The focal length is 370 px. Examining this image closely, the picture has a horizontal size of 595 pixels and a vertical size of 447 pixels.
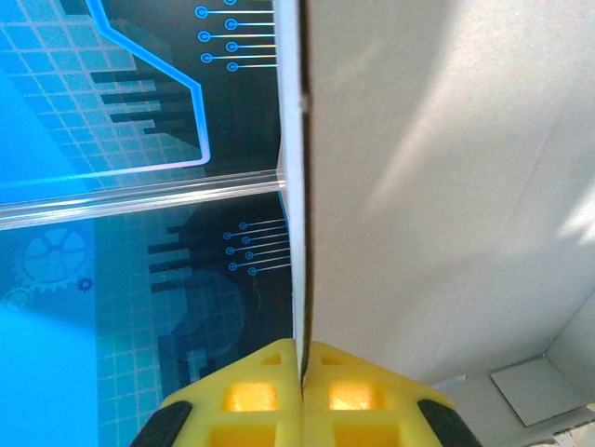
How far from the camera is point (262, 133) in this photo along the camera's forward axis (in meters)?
0.740

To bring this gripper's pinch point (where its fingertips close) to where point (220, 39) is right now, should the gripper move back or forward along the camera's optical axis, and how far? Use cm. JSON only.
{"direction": "forward", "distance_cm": 43.7}

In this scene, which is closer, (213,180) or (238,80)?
(238,80)

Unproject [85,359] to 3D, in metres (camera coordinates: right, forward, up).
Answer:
(-0.398, 0.672, -0.247)

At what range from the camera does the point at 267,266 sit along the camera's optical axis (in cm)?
79.6

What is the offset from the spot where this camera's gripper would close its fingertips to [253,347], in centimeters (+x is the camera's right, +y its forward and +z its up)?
(-9.1, 62.6, -20.4)

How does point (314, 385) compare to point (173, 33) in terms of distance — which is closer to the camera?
point (314, 385)

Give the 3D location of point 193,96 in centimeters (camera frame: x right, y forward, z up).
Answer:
(-17.8, 61.6, 22.2)

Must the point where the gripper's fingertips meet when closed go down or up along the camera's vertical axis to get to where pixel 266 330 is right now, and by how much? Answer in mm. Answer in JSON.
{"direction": "down", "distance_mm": 173}

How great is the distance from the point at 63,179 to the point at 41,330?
0.296m

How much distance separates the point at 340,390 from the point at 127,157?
75.1cm

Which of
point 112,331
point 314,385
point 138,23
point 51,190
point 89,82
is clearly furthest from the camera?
point 51,190

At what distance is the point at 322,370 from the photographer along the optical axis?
0.075 metres

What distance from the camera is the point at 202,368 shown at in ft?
2.265

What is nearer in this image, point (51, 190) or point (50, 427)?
point (50, 427)

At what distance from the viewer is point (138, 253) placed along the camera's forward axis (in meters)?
0.771

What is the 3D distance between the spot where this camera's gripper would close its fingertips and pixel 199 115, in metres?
0.637

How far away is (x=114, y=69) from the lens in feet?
1.760

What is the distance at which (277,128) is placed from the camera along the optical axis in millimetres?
734

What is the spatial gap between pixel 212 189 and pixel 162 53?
0.347 m

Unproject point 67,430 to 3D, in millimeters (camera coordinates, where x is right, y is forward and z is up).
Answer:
(-399, 621, -351)

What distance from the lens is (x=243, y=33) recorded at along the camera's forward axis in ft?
1.736

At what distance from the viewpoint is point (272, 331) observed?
738mm

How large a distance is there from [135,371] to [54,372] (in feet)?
0.465

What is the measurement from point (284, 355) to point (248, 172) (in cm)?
79.1

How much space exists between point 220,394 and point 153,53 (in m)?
0.576

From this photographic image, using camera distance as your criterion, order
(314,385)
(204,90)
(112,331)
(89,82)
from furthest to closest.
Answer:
(112,331)
(204,90)
(89,82)
(314,385)
